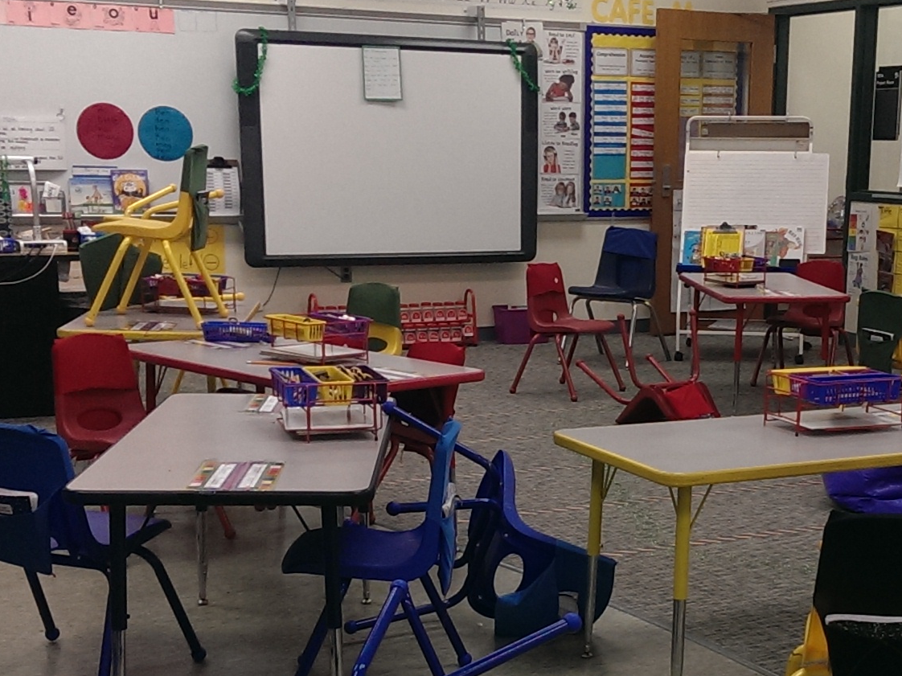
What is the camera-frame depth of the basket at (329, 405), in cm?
398.9
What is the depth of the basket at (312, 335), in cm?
516.8
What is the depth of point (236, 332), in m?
5.40
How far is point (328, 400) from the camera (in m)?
3.91
